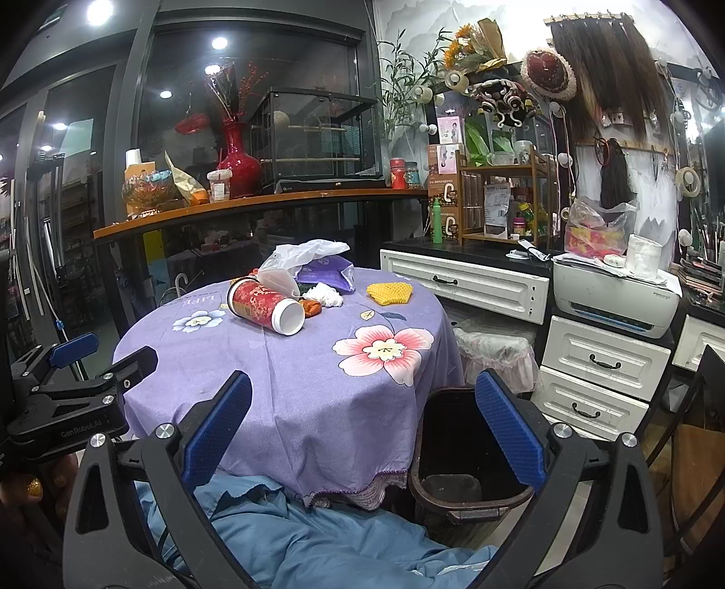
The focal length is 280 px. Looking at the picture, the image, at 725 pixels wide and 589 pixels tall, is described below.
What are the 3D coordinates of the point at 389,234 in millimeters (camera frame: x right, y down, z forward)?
(173, -386, 1818)

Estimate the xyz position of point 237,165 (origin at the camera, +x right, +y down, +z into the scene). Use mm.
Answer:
(-571, -578, 1077)

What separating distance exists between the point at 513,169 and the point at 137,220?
1.314m

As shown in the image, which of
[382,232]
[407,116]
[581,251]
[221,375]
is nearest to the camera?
[221,375]

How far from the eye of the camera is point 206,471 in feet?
0.225

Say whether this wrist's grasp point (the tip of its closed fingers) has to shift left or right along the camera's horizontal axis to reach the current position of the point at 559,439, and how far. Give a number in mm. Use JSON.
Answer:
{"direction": "right", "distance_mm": 58}

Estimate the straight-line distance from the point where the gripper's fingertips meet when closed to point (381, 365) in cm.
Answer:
25.4

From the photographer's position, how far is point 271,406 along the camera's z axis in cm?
29.3

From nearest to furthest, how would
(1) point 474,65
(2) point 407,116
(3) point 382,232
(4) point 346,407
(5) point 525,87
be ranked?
(4) point 346,407 < (5) point 525,87 < (1) point 474,65 < (2) point 407,116 < (3) point 382,232

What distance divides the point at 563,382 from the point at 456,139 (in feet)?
3.698

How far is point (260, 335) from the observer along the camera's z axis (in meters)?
0.482

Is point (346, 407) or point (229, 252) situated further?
point (229, 252)

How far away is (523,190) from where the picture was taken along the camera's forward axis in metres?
0.925

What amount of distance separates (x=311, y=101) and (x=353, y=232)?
1013 millimetres

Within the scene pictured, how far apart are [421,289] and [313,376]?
405 mm

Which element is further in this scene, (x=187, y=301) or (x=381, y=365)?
(x=187, y=301)

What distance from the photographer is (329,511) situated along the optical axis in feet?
0.961

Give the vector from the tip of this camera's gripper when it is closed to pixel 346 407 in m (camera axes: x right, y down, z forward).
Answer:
(-0.021, 0.097, 0.176)

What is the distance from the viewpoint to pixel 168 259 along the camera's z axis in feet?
4.727

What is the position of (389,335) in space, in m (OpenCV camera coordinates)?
(0.044, 0.071, 0.460)

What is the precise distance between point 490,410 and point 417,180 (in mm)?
1447

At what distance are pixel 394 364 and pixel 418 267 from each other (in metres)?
0.790

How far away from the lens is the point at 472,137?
0.931 metres

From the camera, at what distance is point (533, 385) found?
0.751m

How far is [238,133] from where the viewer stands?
1.068 m

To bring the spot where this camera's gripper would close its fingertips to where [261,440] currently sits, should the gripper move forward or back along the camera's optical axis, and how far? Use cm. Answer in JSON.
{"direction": "forward", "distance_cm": 13.9}

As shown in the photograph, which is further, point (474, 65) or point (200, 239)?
point (200, 239)
